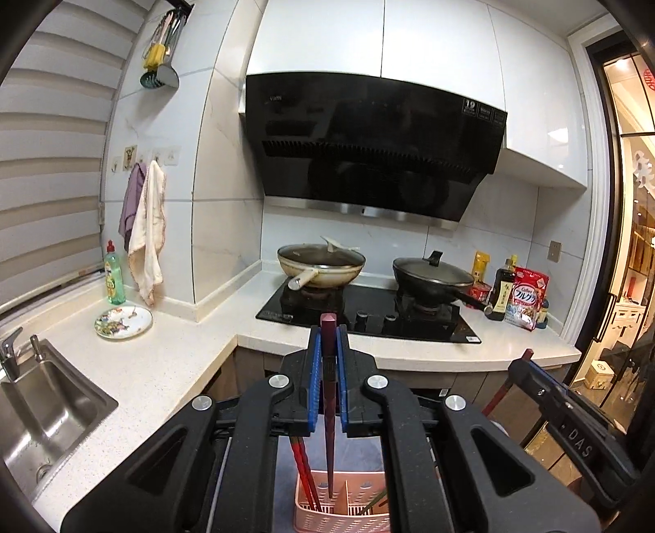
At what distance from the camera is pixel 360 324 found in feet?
2.599

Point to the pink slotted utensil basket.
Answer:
(342, 513)

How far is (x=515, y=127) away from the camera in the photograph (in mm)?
600

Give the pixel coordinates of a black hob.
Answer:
[369,312]

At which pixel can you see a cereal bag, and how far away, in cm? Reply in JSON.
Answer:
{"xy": [526, 301], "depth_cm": 83.1}

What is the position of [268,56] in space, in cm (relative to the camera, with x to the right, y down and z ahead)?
(-20.7, -72.1, 62.6)

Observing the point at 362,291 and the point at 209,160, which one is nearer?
the point at 209,160

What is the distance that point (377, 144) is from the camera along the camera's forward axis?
0.745 m

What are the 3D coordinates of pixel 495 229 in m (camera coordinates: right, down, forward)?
(0.858, -0.186, 1.078)

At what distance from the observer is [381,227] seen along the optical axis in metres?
1.138

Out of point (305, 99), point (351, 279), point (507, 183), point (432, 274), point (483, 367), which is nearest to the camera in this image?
point (483, 367)

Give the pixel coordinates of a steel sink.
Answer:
[45, 414]

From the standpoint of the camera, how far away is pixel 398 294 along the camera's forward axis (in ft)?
3.379

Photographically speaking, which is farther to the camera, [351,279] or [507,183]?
[507,183]

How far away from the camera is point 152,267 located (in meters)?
0.596

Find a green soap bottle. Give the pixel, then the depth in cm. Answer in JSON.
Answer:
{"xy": [114, 275], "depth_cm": 63.0}

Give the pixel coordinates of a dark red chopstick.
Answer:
[328,394]

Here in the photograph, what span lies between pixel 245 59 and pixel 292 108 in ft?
0.929

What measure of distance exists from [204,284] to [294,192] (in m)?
0.557

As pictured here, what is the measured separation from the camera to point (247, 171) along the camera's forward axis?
3.005 feet

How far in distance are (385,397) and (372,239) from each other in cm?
111.4

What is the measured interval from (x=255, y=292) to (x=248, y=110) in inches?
26.82

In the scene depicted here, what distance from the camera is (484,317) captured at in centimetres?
92.6
